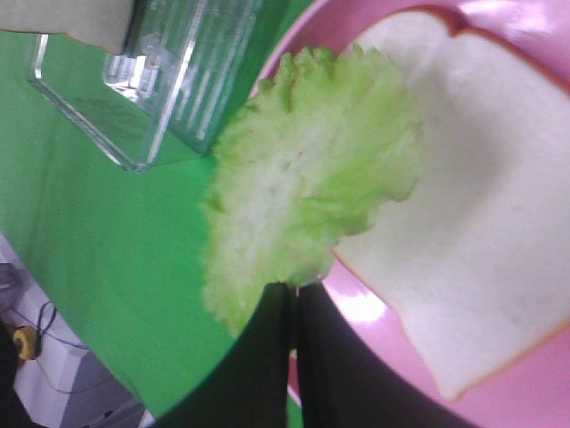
Operator: Give me the depth of point [525, 273].
Robot: 14 centimeters
Operator: Depth reading at point [450, 144]?
Robot: 16 centimeters
Operator: Does point [504, 301] or point [46, 270] sit farther from the camera?
Robot: point [46, 270]
Operator: Of the two, point [48, 242] and point [127, 333], which one is farther back?
Robot: point [48, 242]
Operator: Tell me the distance from the camera to point [394, 274].
Robot: 17 centimeters
Operator: If you stretched a string from point [48, 242] straight to point [525, 273], how long would it be?
Robot: 38 centimeters
